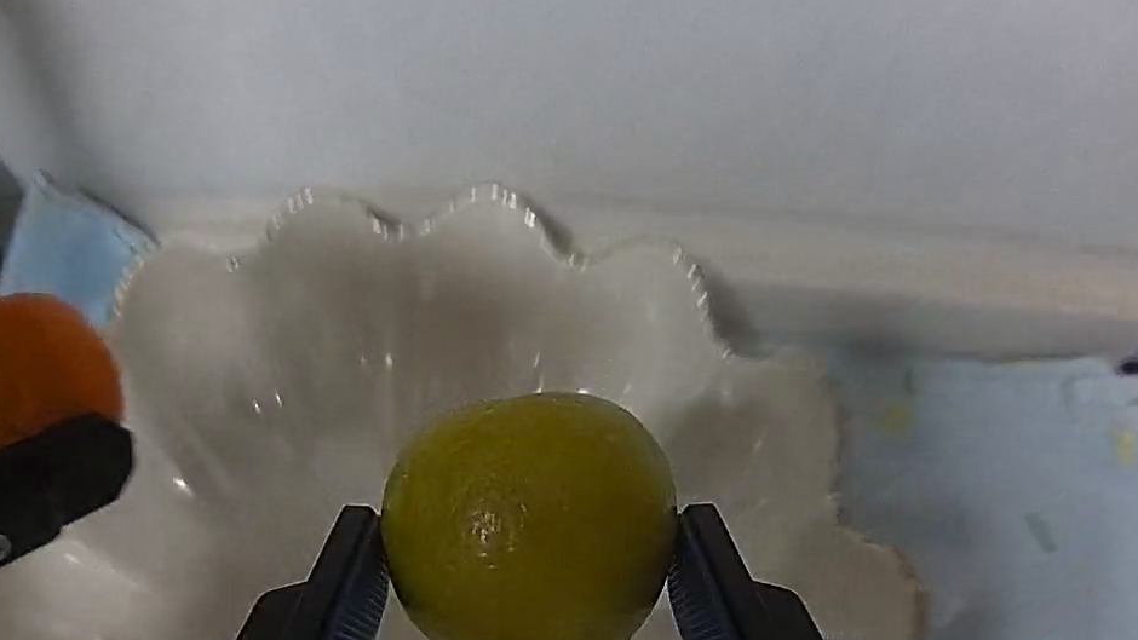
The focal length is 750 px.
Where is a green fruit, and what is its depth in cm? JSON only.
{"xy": [527, 517], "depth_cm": 10.1}
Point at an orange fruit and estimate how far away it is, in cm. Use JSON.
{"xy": [22, 364], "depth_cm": 11.9}
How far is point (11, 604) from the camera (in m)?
0.189
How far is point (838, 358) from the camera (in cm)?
26.2
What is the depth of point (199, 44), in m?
0.227
